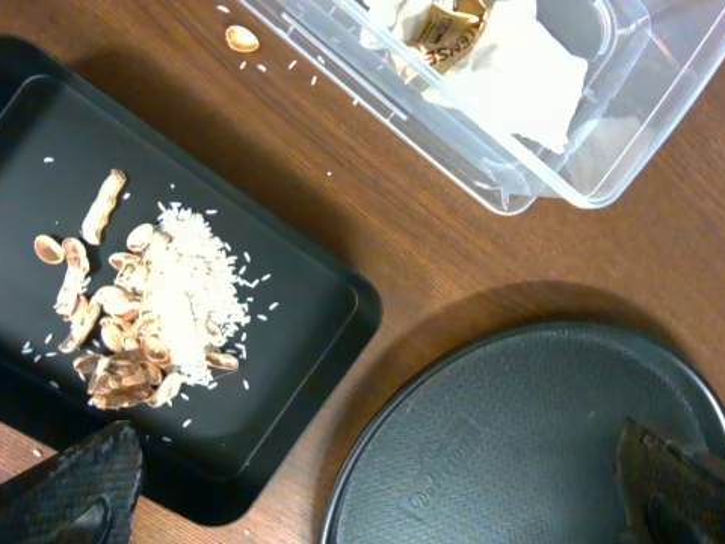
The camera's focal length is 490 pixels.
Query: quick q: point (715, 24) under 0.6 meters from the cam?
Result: yep
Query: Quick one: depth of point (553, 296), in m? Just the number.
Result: 0.376
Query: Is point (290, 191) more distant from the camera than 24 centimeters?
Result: yep
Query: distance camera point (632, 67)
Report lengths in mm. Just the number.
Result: 330
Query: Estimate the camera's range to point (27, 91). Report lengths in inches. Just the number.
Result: 12.0
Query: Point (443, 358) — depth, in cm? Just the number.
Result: 35.7
